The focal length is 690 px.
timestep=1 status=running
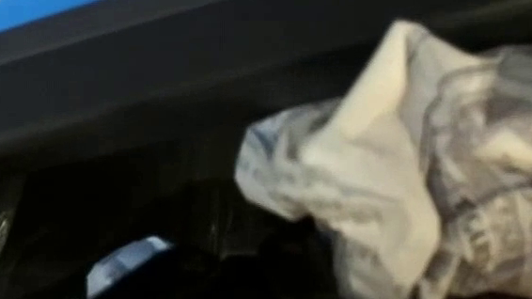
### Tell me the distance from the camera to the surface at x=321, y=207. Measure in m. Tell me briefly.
It's about 0.110 m away.

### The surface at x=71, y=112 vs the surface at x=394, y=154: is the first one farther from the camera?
yes

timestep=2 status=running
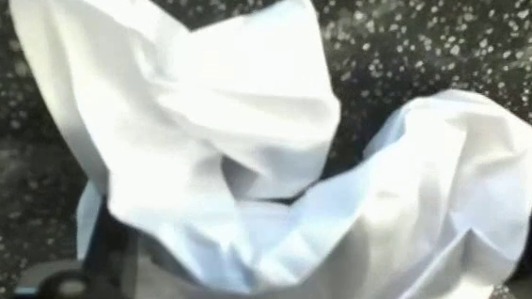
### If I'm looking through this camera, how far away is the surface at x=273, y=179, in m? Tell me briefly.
Close to 0.157 m.

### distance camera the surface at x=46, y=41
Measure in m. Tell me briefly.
Close to 0.132 m.

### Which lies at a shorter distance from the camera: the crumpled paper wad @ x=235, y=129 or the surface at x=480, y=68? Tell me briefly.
It's the crumpled paper wad @ x=235, y=129.

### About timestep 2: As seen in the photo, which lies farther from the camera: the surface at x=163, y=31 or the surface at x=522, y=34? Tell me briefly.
The surface at x=522, y=34 is farther.

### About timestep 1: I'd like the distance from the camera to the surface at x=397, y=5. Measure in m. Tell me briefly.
Approximately 0.110 m.

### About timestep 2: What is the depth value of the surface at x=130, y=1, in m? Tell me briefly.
0.133 m from the camera.

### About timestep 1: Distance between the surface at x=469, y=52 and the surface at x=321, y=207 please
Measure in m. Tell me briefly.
They're about 0.034 m apart.

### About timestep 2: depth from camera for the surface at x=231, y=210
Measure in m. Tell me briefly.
Roughly 0.152 m.

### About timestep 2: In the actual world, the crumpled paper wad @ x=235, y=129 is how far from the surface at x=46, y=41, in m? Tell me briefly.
Just about 0.043 m.

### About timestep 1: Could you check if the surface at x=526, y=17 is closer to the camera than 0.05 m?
no

